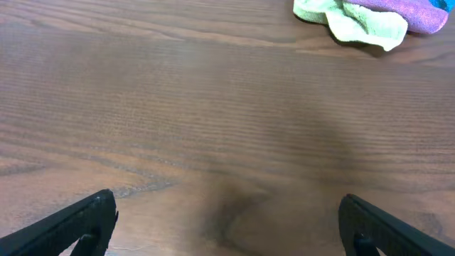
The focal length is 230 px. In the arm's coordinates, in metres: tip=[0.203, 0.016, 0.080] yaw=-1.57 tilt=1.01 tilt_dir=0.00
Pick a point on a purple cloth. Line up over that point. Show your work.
Purple cloth: at (425, 17)
Where the gripper would land: (224, 241)
Gap right in the image: about 0.231 m
Gap up in the image: about 0.231 m
Image right, in the arm's axes = (cos(yaw), sin(yaw)) = (cos(-1.57), sin(-1.57)) = (0.001, -1.000)
Image up, in the arm's axes = (-sin(yaw), cos(yaw)) = (1.000, 0.001)
Move = gap right * image right + gap up * image up = 0.231 * (0.001, -1.000) + 0.231 * (1.000, 0.001) = (0.231, -0.231) m
Target = tip + move = (0.203, 0.016) + (0.231, -0.231) = (0.434, -0.215) m
Distance to move = sqrt(0.231^2 + (-0.231)^2) = 0.327 m
Lined up before the move (within 0.02 m)? 0.327 >= 0.02, so no
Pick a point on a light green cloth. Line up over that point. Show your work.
Light green cloth: at (357, 24)
Where the gripper would land: (224, 241)
Gap right in the image: about 0.159 m
Gap up in the image: about 0.233 m
Image right, in the arm's axes = (cos(yaw), sin(yaw)) = (cos(-1.57), sin(-1.57)) = (0.001, -1.000)
Image up, in the arm's axes = (-sin(yaw), cos(yaw)) = (1.000, 0.001)
Move = gap right * image right + gap up * image up = 0.159 * (0.001, -1.000) + 0.233 * (1.000, 0.001) = (0.233, -0.159) m
Target = tip + move = (0.203, 0.016) + (0.233, -0.159) = (0.436, -0.143) m
Distance to move = sqrt(0.233^2 + (-0.159)^2) = 0.282 m
Lined up before the move (within 0.02 m)? 0.282 >= 0.02, so no
